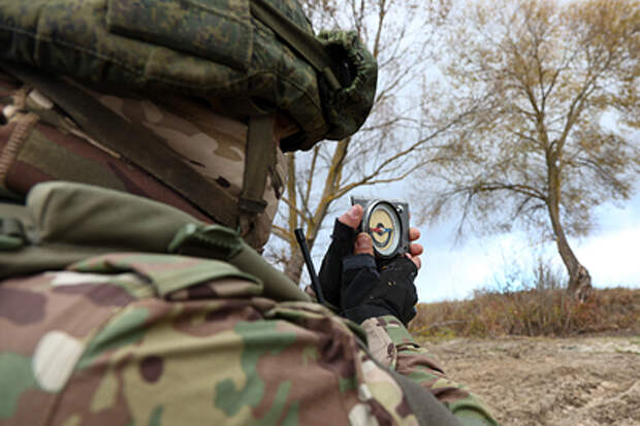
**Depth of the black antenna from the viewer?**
approximately 76.6 cm

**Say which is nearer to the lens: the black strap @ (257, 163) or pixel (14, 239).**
pixel (14, 239)

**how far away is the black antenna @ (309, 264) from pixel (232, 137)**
approximately 23.1 cm

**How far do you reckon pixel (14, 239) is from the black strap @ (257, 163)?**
approximately 23.9 cm

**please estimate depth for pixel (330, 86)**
approximately 64.7 cm

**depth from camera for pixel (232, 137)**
approximately 59.6 cm

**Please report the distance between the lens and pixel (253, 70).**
approximately 56.2 cm

